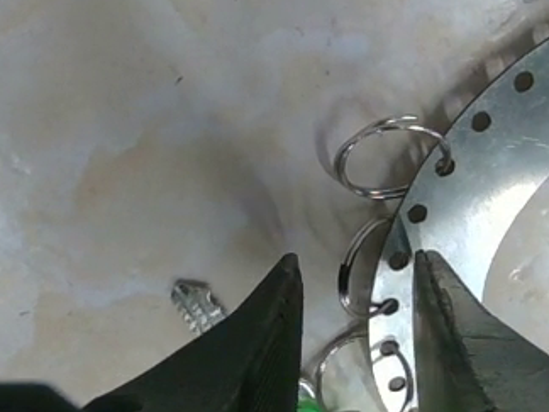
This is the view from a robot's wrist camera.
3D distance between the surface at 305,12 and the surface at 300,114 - 2.0 centimetres
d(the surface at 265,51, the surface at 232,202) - 3.1 centimetres
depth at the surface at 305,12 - 13.3 centimetres
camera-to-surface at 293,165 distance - 14.7 centimetres
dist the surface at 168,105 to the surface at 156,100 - 0.2 centimetres
